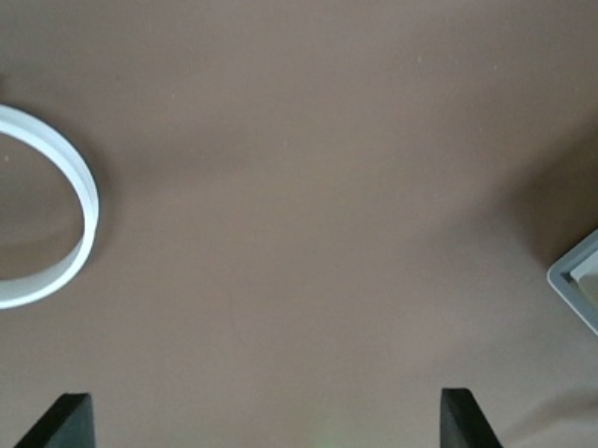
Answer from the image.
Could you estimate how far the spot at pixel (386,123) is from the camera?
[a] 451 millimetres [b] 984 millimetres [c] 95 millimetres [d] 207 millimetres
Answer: a
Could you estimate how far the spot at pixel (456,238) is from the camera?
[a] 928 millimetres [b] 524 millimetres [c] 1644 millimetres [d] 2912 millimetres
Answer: b
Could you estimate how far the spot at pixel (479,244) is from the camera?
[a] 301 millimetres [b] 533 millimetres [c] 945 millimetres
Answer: b
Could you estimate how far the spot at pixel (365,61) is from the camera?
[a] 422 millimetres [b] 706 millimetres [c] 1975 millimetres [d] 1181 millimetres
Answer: a
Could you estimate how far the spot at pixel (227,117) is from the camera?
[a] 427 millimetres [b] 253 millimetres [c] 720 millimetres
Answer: a
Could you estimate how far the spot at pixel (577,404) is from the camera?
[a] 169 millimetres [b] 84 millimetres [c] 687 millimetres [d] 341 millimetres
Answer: c
